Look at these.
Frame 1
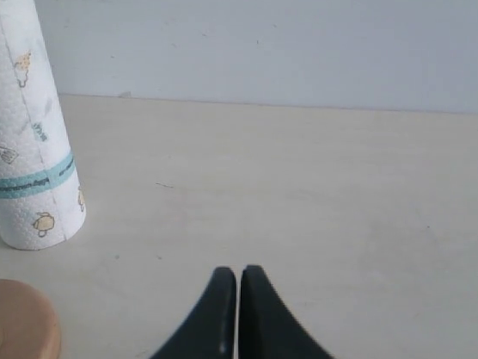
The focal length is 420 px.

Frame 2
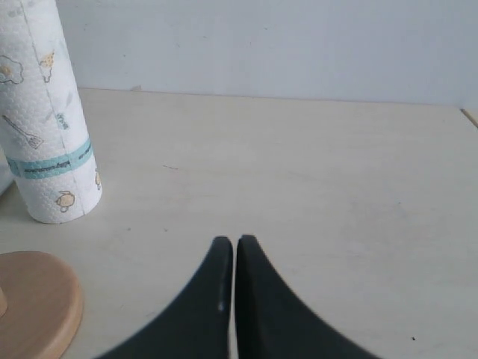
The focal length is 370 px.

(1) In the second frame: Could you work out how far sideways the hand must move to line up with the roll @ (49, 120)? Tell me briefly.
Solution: Should be 17.4 cm left.
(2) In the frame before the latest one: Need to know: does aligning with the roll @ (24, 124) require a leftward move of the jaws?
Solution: yes
